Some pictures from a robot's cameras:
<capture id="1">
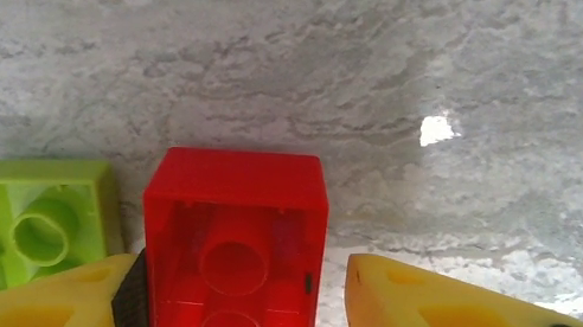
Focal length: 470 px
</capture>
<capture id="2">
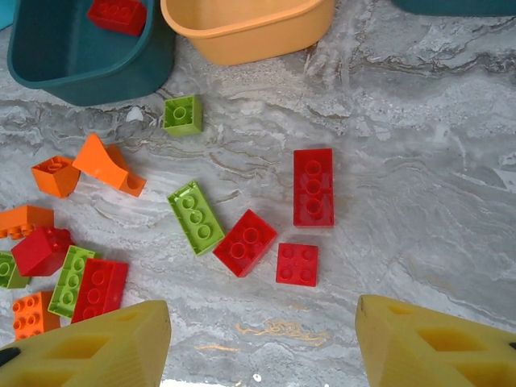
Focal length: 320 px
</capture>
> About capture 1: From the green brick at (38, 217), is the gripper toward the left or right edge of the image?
right
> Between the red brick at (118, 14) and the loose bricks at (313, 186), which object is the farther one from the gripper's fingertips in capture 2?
the red brick
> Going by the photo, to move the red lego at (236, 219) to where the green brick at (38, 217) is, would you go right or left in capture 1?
left
